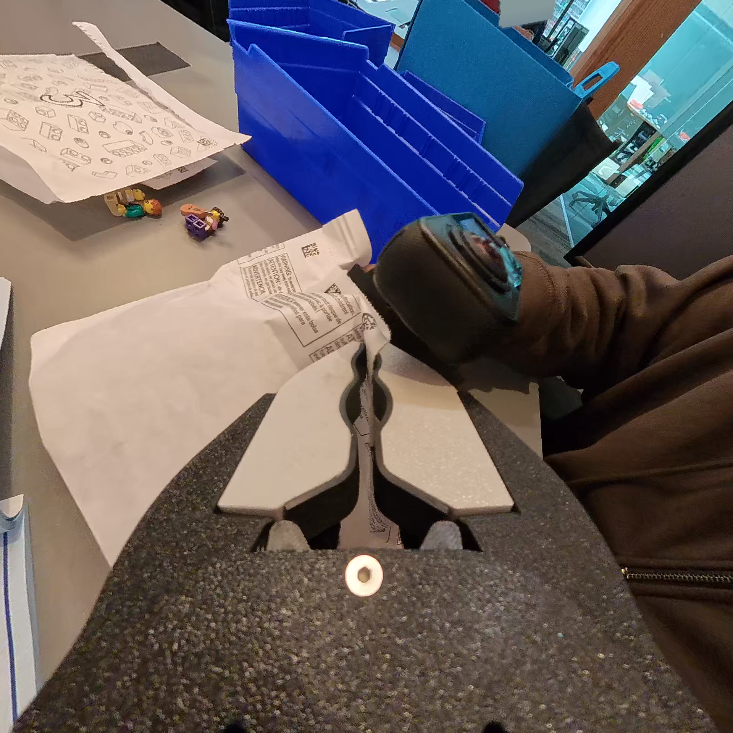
Q: Tell me how far it is between the spot at 716,50 and the white paper bag seen at 166,376.
A: 228.0 in
Q: Between the spot at 668,51 and the open booklet seen at 12,594, which is further from where the shot was taken?
A: the spot at 668,51
Q: Can you tell how much farther the camera is from the printed paper bag seen at 91,131 than from the white paper bag seen at 166,376?
A: 3.8 in
Q: How much farther into the scene does the spot at 596,75 lie than the spot at 257,387?
A: 23.4 in
Q: How far off is the spot at 143,26 from whoever took this picture?
A: 16.1 in
